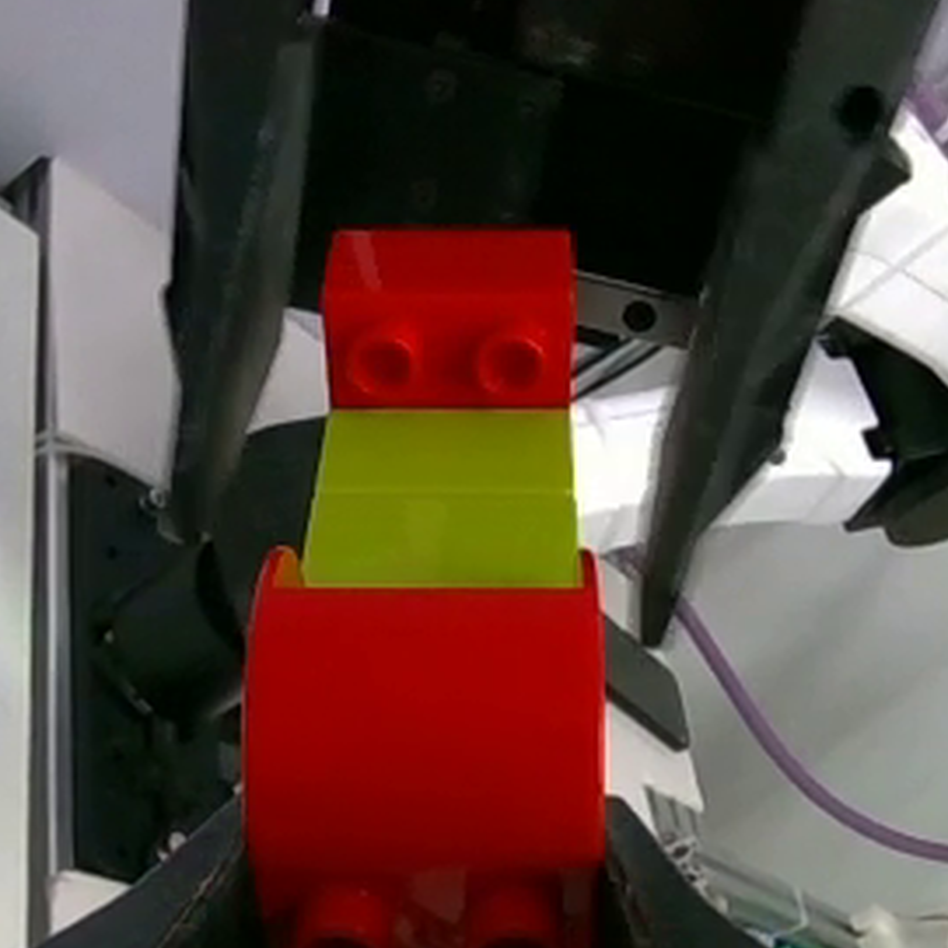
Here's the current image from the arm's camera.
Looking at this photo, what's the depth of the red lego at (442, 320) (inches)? 6.2 inches
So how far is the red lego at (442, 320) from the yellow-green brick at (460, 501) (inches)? 1.0 inches
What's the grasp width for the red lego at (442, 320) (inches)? 1.1 inches
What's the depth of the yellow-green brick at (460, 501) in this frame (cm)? 14.8 centimeters
